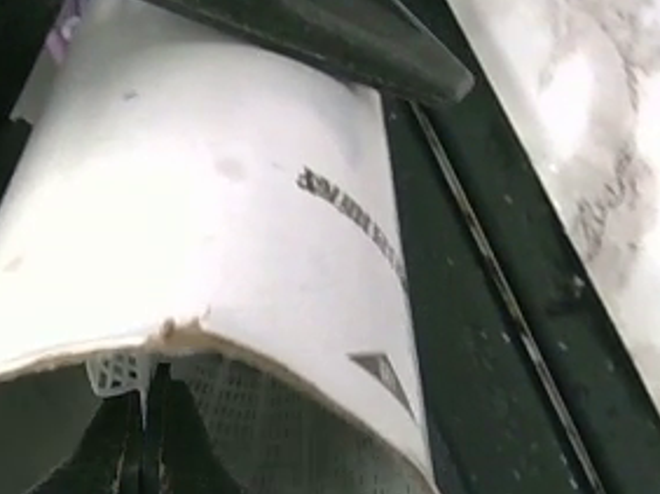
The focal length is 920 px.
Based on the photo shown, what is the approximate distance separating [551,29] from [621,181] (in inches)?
2.47

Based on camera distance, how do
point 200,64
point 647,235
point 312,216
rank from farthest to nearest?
point 647,235 > point 200,64 > point 312,216

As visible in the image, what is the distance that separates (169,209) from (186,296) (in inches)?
0.66

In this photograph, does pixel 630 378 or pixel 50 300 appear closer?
pixel 50 300

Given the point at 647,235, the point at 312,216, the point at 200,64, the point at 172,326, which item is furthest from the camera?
the point at 647,235

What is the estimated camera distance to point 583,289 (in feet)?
1.11

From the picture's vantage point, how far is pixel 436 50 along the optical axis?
16.7cm

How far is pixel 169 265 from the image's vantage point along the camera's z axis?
9.7cm

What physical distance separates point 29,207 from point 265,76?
41 millimetres

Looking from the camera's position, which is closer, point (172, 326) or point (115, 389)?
point (172, 326)

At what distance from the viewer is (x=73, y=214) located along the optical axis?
0.11 meters

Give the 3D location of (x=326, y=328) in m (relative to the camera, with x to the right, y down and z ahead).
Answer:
(-0.001, 0.009, 0.100)

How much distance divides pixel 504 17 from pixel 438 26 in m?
0.03

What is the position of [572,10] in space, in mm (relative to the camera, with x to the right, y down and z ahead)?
(85, -84, 346)

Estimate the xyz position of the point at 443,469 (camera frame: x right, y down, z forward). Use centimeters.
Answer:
(4.3, 8.7, 36.6)

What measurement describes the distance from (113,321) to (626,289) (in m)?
0.27

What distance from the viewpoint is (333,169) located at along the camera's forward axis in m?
0.13

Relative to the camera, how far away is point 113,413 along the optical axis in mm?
119

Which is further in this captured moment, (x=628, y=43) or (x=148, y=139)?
(x=628, y=43)

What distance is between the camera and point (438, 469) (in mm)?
367

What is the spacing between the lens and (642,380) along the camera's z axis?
326 millimetres

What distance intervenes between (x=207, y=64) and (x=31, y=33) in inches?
2.68

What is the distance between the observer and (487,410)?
35.8cm
